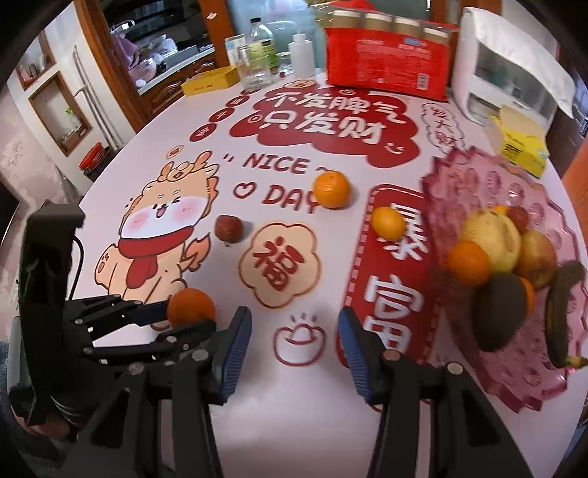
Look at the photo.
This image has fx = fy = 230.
If you traced a finger across the picture starting from its right side, would it hit the orange at pixel [331, 191] after the large yellow fruit at pixel [487, 228]?
yes

A crop window starts centred on the image; to bring it closer to the pink plate at pixel [462, 189], should it slide left or right?
right

If the arm reached for the image centre instead of the pink plate at pixel [462, 189], which way would it be off from the pink plate at pixel [462, 189], right or left?
left

Would the large yellow fruit at pixel [487, 228] need a longer hook than the orange at pixel [331, 191] to pull it in to the camera?
no

